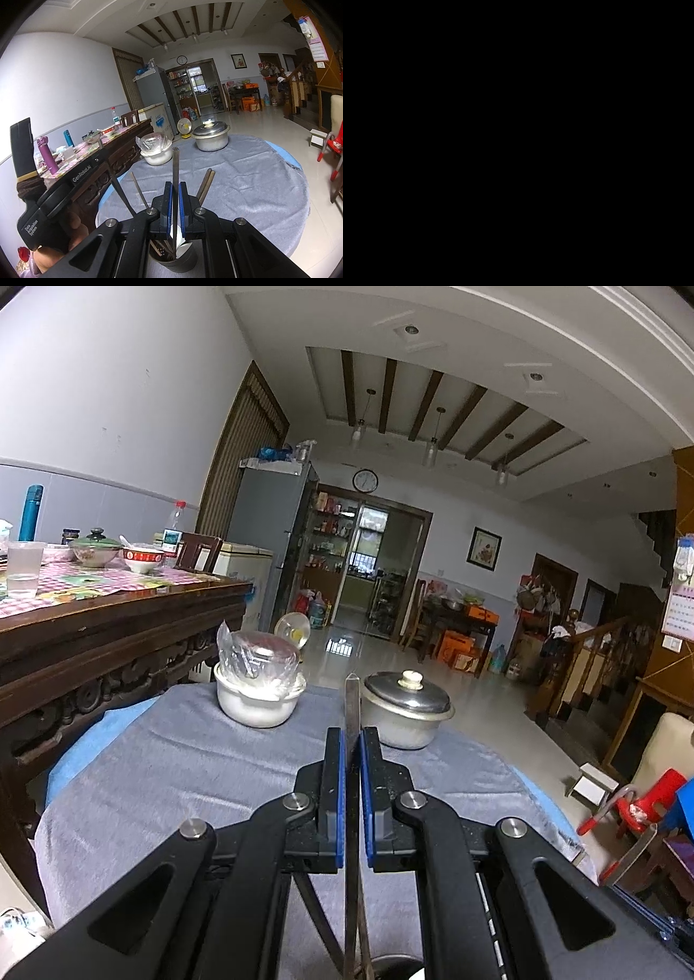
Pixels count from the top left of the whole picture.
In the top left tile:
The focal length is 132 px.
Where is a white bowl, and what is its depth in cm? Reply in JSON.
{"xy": [157, 155], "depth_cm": 66.9}
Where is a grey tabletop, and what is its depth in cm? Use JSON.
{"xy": [246, 174], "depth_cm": 42.3}
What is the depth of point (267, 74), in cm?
329.7
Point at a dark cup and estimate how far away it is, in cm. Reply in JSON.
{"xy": [179, 261], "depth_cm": 16.3}
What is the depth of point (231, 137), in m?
0.754
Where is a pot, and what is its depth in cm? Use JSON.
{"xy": [210, 137], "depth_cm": 61.7}
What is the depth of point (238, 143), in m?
0.659
